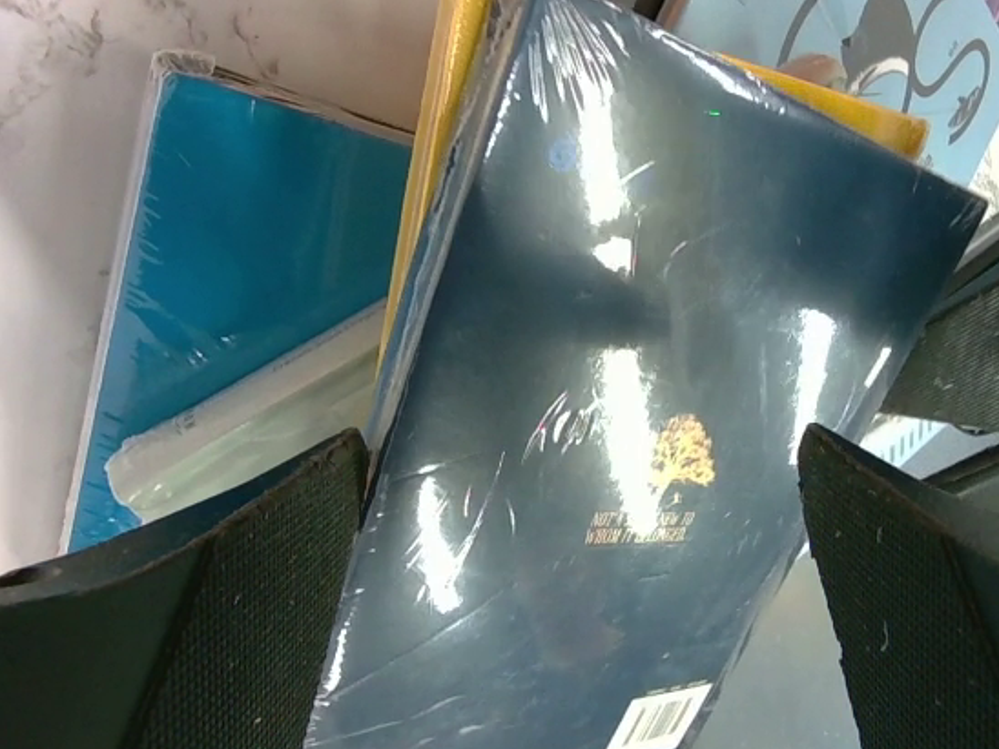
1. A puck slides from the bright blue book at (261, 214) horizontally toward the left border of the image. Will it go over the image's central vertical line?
no
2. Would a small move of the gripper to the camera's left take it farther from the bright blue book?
no
